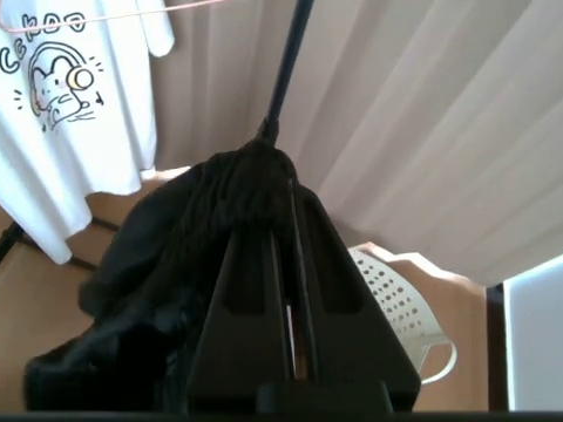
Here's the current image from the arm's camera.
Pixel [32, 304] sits 114 centimetres from the camera.
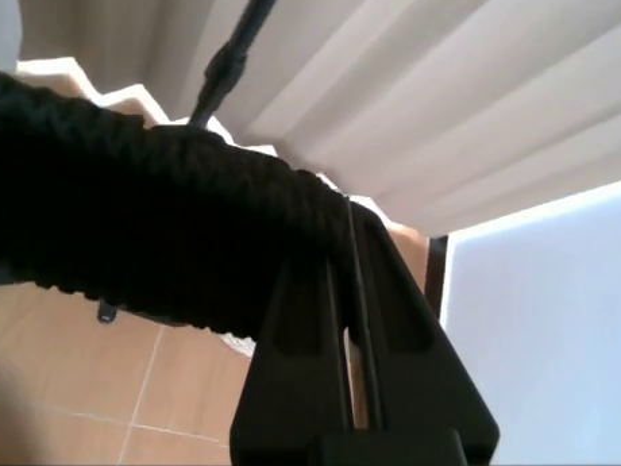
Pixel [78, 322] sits 102 centimetres from the camera.
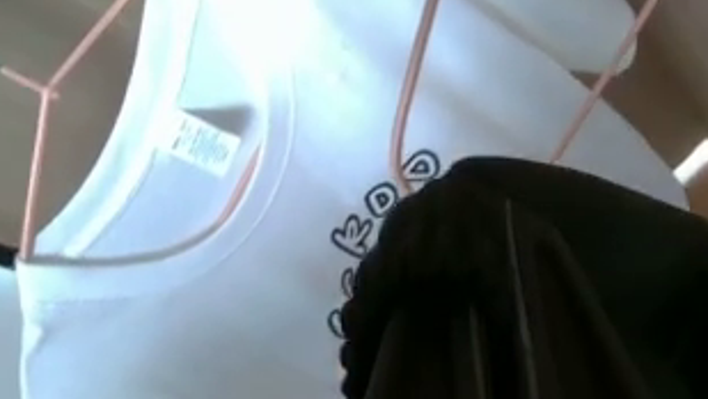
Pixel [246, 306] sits 52 centimetres from the camera.
